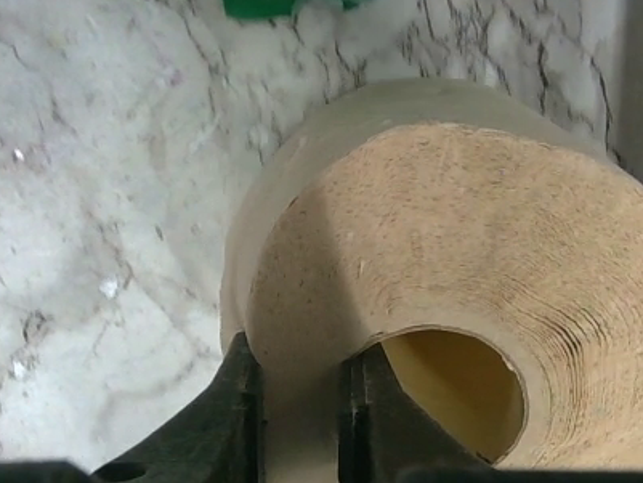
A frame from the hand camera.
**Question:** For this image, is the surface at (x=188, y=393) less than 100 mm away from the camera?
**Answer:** No.

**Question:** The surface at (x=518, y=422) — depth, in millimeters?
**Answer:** I'd estimate 134 mm.

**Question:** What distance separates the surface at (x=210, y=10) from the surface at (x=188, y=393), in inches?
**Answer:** My estimate is 5.5 in.

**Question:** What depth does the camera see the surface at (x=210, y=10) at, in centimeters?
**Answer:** It's roughly 19.4 cm from the lens.

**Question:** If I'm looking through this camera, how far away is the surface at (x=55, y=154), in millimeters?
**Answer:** Estimated at 201 mm.

